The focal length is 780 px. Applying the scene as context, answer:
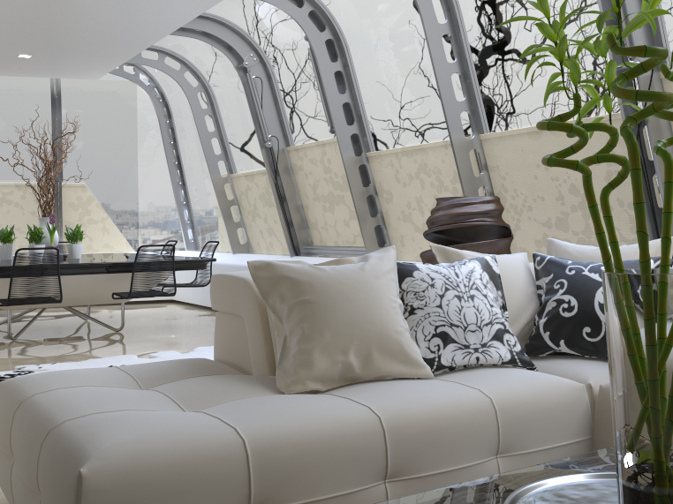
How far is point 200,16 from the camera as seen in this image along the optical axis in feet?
26.0

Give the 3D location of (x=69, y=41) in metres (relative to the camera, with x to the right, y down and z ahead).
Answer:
(-2.61, -2.06, 7.55)

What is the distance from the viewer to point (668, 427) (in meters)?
1.53

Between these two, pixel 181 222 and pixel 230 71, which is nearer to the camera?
pixel 230 71

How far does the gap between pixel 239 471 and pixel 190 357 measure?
14.2ft

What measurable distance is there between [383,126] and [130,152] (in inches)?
208

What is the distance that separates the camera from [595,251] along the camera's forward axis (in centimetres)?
366

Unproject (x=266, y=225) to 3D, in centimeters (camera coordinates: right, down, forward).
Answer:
(-85, -32, 949)

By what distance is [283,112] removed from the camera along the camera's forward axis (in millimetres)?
8408

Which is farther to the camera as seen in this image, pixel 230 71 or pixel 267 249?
pixel 267 249

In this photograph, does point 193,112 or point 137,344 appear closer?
point 137,344

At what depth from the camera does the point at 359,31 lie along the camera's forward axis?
6854mm

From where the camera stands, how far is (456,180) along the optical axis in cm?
634

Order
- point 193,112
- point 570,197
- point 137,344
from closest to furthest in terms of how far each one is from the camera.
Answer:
point 570,197 → point 137,344 → point 193,112

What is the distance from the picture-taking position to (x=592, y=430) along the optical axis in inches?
114

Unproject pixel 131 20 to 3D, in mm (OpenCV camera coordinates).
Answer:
(-1818, -2049, 6852)

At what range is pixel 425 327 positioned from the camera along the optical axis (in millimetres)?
3007

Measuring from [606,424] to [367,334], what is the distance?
0.92 m

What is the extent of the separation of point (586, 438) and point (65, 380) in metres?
1.90

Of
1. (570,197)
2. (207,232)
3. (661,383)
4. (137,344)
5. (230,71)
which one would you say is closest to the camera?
(661,383)

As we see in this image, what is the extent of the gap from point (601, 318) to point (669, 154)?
5.28 feet

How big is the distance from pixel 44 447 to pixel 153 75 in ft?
29.2

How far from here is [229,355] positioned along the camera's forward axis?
11.1 feet
